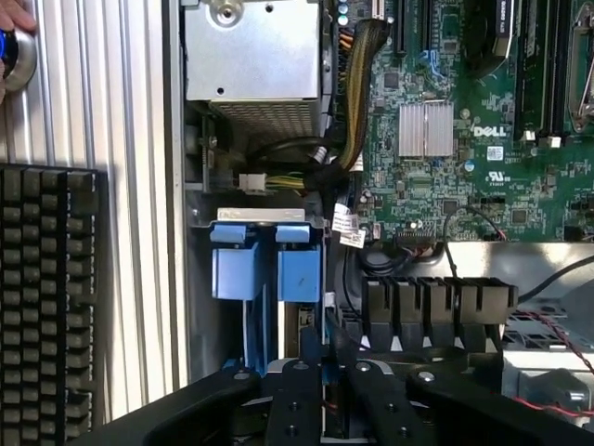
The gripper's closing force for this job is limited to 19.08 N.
Operator: What is the distance between the camera and the point at pixel (298, 275)?
Robot: 18.6 centimeters
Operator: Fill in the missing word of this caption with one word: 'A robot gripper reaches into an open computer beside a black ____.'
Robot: Keyboard
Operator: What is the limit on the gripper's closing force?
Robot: 19.08 N
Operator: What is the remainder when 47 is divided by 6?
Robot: 5
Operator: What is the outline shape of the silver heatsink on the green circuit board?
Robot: Roughly square
Operator: The point at (18, 135) is it farther from camera than the point at (246, 151)? Answer yes or no.
Robot: yes
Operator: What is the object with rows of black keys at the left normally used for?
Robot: Typing
